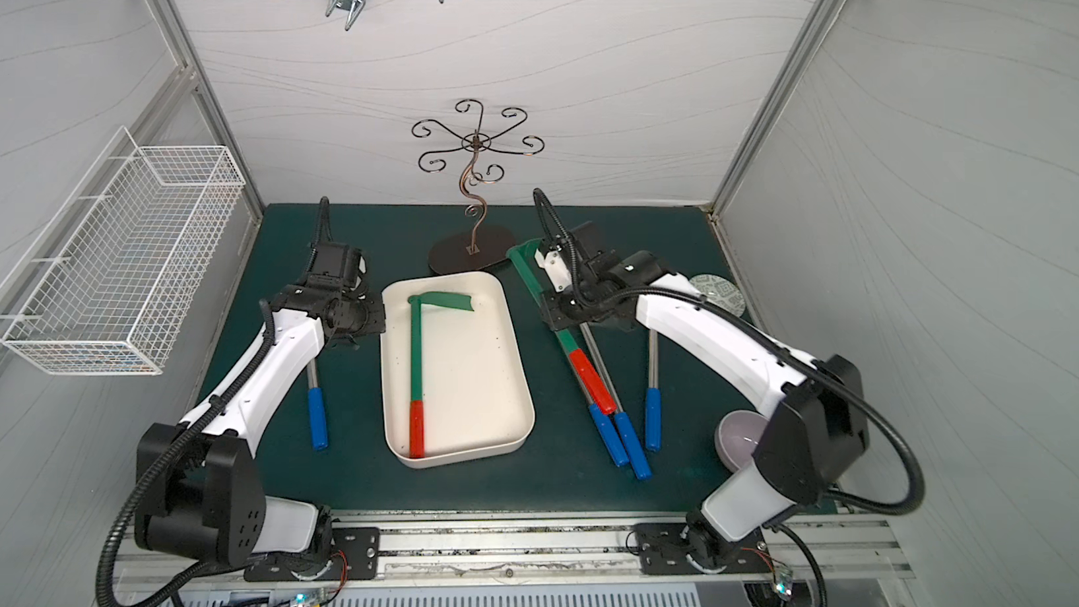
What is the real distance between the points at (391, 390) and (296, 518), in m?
0.33
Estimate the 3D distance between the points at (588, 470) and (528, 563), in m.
0.18
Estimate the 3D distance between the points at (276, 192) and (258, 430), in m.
0.87
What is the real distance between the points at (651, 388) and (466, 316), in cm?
39.0
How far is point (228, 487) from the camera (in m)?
0.41
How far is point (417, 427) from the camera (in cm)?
85.4
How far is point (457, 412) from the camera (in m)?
0.90
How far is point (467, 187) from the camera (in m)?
0.98
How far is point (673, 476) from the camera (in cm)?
82.4
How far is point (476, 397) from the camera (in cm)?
90.9
